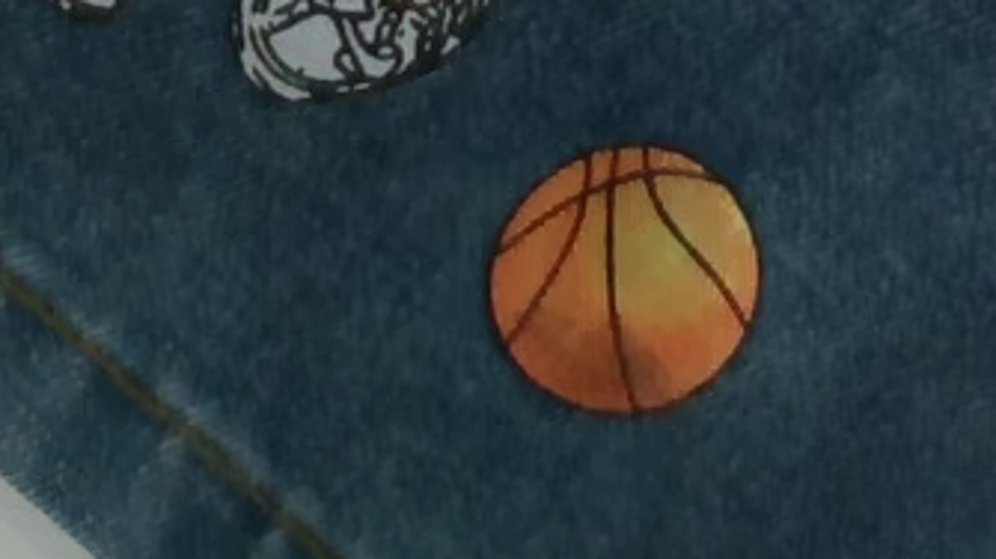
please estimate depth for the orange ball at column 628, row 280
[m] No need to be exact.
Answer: 0.19 metres
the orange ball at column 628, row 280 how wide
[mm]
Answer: 28 millimetres
